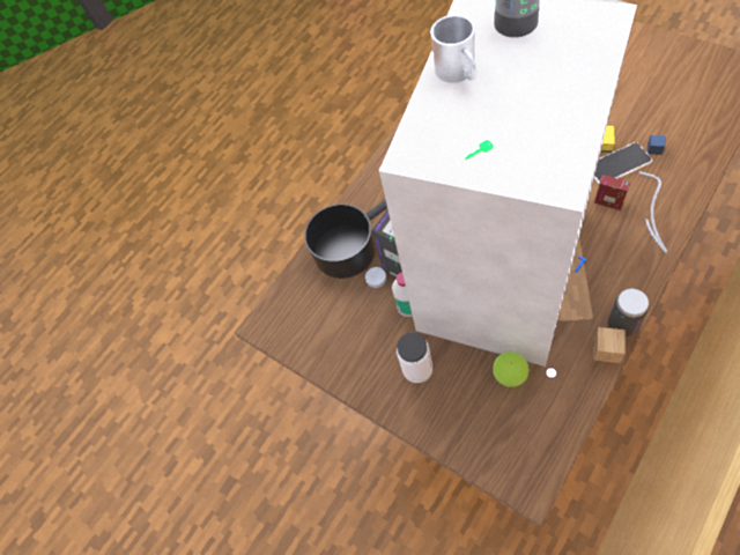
Prompt: The pot located at column 342, row 239 closer than 100 cm to the lens?
a. Yes
b. No
Response: b. No

Prompt: How much distance separates the camera from the spot at column 291, row 211?
a. 292 cm
b. 142 cm
Response: a. 292 cm

Prompt: Compute the depth of the box located at column 612, row 192 in camera coordinates.
a. 154 cm
b. 62 cm
c. 98 cm
d. 241 cm
Response: a. 154 cm

Prompt: How far is the spot at column 606, row 205 away from the box located at column 612, row 192?
a. 6 cm
b. 10 cm
Response: a. 6 cm

Prompt: I'm checking: the jar located at column 628, row 311 further than 70 cm from the camera?
a. No
b. Yes
Response: b. Yes

Prompt: For the mug located at column 458, row 56 and the spot at column 576, row 269, which is farther from the camera?
a. the mug located at column 458, row 56
b. the spot at column 576, row 269
Response: b. the spot at column 576, row 269

Prompt: From the camera's point of view, is the spot at column 406, row 312 or the spot at column 71, row 511 farther away?
a. the spot at column 406, row 312
b. the spot at column 71, row 511
Response: b. the spot at column 71, row 511

